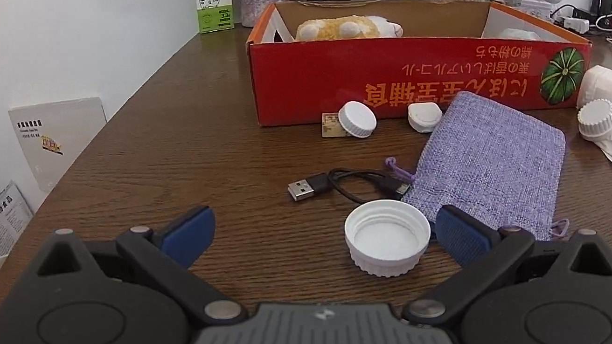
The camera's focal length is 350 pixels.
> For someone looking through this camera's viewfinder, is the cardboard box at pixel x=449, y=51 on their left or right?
right
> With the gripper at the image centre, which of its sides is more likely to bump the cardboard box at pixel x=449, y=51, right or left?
right
